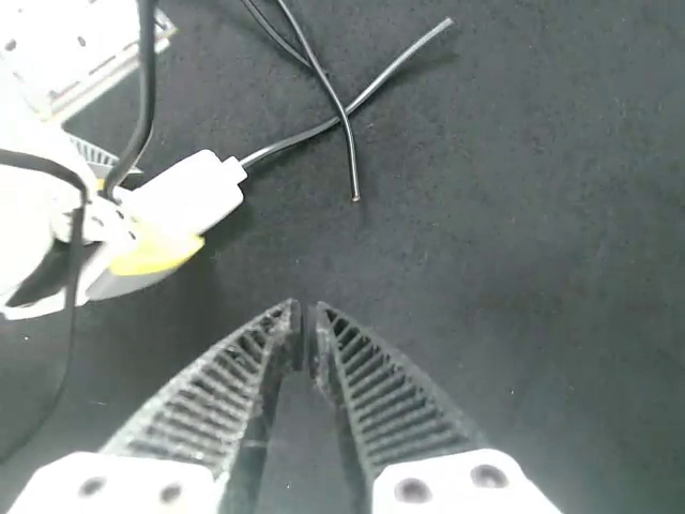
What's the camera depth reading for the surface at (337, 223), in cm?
Around 24.5 cm.
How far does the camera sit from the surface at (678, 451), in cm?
Roughly 23.8 cm from the viewpoint.
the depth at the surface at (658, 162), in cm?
Close to 25.1 cm.
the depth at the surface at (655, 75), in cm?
25.6 cm.
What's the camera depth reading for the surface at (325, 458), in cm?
About 23.5 cm from the camera.
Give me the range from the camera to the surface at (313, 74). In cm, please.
25.2 cm from the camera.
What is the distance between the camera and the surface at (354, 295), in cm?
Around 24.2 cm.
